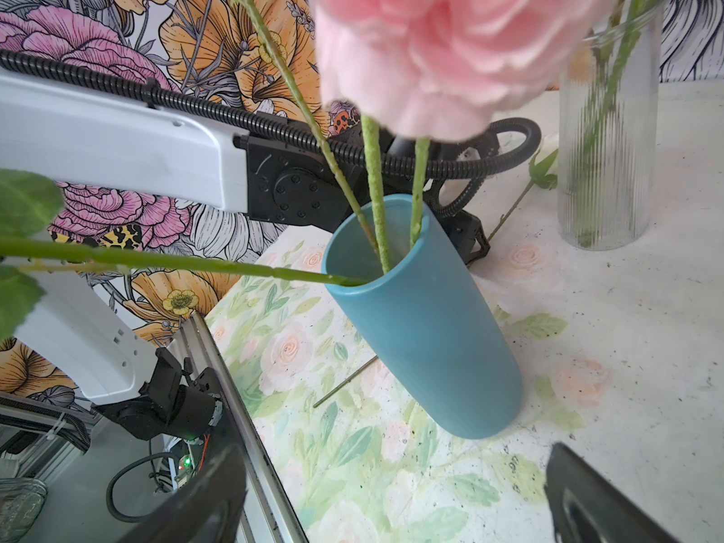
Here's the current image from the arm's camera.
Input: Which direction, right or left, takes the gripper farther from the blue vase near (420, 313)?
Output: left
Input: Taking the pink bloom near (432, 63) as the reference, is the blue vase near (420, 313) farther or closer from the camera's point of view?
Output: farther
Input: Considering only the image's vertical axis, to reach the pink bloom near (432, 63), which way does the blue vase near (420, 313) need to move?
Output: up
